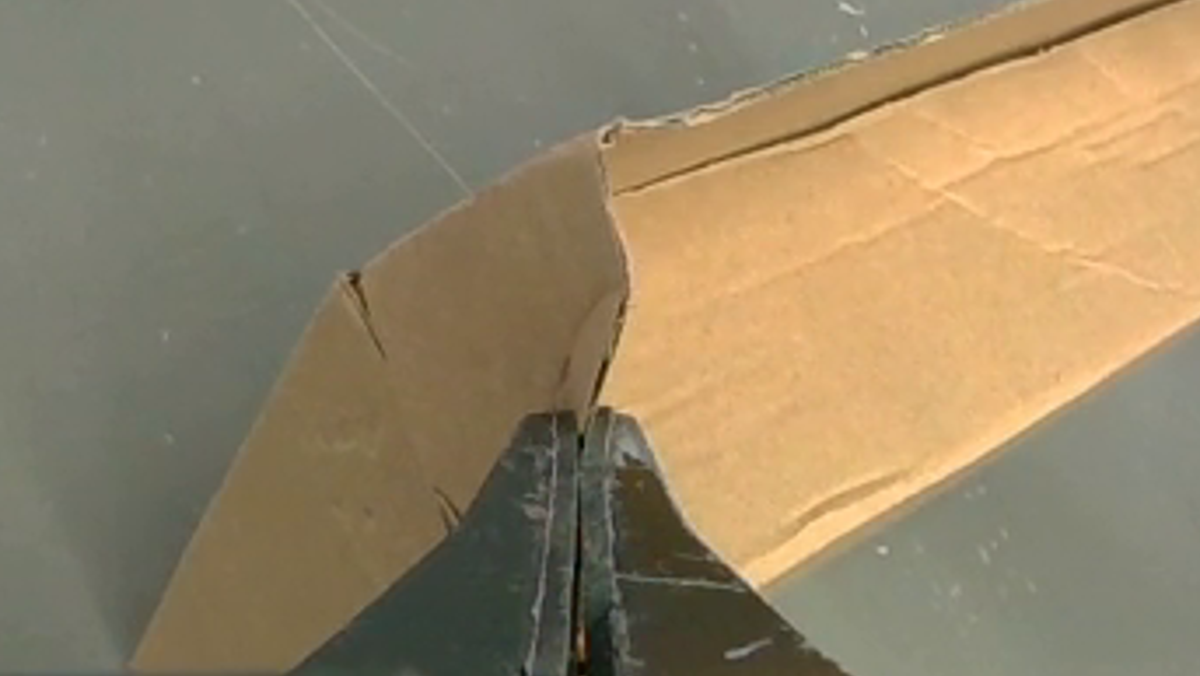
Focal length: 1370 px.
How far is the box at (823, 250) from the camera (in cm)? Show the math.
Actual size ~ 6.7 cm
Opposite edges: (773, 87), (904, 509)
Size in pixels = sqrt((904 - 773)**2 + (509 - 87)**2) = 442 px
Depth = focal length * actual size / size in pixels = 1370 * 6.7 / 442 = 20.8 cm
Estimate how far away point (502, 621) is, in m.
0.089
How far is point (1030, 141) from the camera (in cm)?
24.9
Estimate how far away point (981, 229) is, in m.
0.233
